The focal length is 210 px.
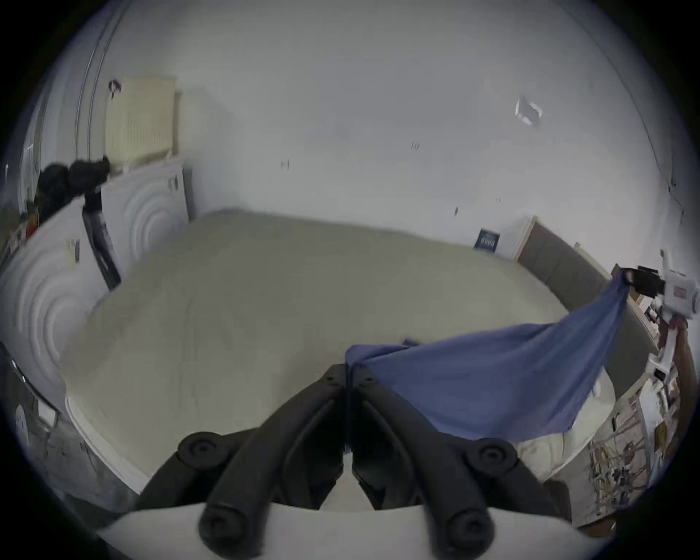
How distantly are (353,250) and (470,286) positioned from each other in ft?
1.651

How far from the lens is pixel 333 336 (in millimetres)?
464

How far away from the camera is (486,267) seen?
0.934 m

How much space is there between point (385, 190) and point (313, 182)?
380 mm

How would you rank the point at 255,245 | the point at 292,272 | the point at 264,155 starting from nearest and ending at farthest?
the point at 292,272
the point at 255,245
the point at 264,155

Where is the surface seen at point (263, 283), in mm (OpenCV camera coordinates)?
(-254, 9, 566)

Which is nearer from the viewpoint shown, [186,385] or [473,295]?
[186,385]

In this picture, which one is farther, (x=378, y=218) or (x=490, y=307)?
(x=378, y=218)

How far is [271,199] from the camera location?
102.7 cm

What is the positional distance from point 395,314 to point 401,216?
712 millimetres

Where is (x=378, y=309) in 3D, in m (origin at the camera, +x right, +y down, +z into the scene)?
(0.077, 0.079, 0.563)

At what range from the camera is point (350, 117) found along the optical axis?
0.787 meters

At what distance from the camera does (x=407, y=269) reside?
2.520ft

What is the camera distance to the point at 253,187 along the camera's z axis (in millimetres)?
983

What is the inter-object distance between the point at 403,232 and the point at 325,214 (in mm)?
442

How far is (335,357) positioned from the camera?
422 mm

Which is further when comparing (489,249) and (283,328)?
(489,249)

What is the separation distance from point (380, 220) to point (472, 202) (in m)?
0.566

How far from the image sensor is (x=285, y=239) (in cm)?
81.3

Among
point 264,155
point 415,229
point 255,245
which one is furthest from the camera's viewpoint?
point 415,229

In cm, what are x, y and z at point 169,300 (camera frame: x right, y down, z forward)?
(-51.5, 5.5, 43.9)

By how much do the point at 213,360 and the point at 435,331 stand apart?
0.549 m

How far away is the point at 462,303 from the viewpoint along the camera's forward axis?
0.647m
